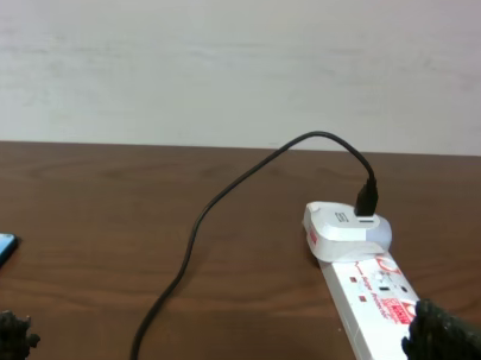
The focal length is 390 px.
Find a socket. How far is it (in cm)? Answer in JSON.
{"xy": [372, 300], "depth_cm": 30.7}
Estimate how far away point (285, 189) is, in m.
0.510
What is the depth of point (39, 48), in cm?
54.2
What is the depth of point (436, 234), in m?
0.430
